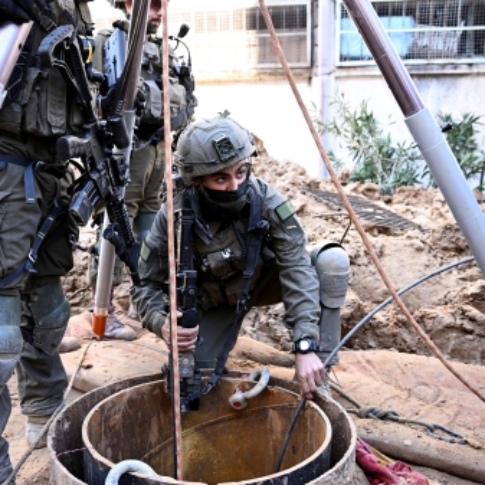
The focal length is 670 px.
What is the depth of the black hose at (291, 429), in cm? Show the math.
Edge pixels: (304, 397), (275, 471)
Real size ≈ 32.4 cm
Size in the image = √((304 - 275)² + (471 - 397)²) = 79 px
Distance from the camera = focal length · real size / size in the image = 670 · 32.4 / 79 = 274.8 cm
